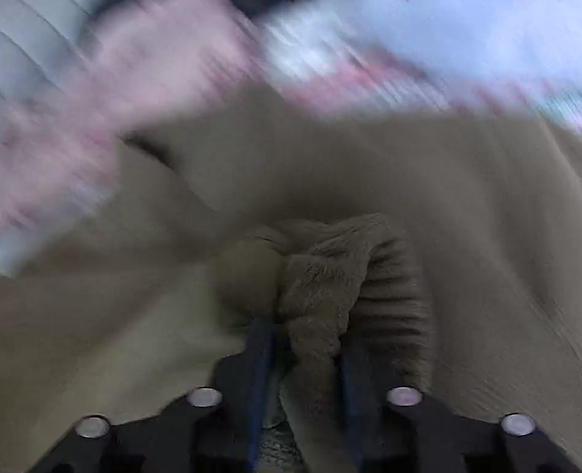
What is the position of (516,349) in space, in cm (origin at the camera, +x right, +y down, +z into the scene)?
(9.6, 4.9, 13.6)

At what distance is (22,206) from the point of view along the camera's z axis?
441 mm

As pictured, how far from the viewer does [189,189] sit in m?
0.282

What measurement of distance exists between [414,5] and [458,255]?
19.2 cm

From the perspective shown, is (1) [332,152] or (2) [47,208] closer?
(1) [332,152]

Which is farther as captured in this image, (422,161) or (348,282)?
(422,161)

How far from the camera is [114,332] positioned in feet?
0.774

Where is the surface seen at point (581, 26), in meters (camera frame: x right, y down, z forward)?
(0.211, -0.154, 0.183)

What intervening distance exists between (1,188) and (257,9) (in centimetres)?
50.7

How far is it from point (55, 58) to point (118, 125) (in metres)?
0.635

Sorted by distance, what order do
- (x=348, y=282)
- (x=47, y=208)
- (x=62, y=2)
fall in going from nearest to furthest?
(x=348, y=282) < (x=47, y=208) < (x=62, y=2)

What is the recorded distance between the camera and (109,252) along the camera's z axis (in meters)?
0.282

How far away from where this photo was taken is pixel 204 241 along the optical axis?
25.3 cm

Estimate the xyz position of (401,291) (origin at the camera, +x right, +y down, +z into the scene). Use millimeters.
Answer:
(40, 20, 134)

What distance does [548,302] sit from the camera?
0.137m

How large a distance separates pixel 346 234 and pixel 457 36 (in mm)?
207

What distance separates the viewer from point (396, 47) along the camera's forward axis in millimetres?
271

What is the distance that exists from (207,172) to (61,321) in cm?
17.0

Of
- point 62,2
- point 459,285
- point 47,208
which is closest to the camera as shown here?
point 459,285

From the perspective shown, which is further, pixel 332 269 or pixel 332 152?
pixel 332 152

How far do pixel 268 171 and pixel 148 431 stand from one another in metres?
0.185

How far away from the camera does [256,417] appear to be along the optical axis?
0.249 ft

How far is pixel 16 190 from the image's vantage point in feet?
1.415
